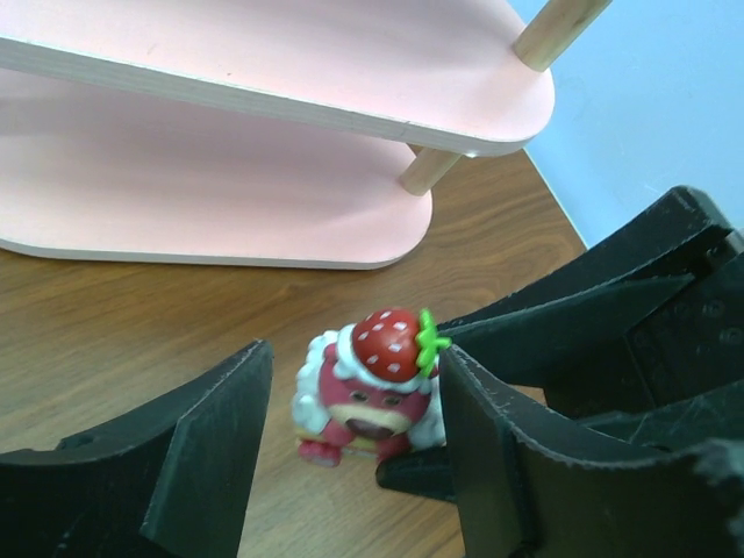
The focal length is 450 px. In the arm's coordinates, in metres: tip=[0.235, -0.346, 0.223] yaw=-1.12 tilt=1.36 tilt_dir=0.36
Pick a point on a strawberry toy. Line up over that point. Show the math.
Strawberry toy: at (372, 390)
Where the gripper would land: (354, 357)
Gap right in the image ≈ -0.002 m
Gap up in the image ≈ -0.016 m
Image right, in the arm's axes = (cos(yaw), sin(yaw)) = (cos(-1.12), sin(-1.12)) = (0.436, -0.900)
Image up, in the arm's axes = (-sin(yaw), cos(yaw)) = (0.900, 0.436)
Move = gap right * image right + gap up * image up = -0.002 * (0.436, -0.900) + (-0.016) * (0.900, 0.436) = (-0.015, -0.005) m
Goal = tip + move = (0.235, -0.346) + (-0.015, -0.005) = (0.220, -0.351) m
Length of the move = sqrt((-0.015)^2 + (-0.005)^2) = 0.016 m
Lined up before the move (within 0.02 m)? 0.016 < 0.02, so yes
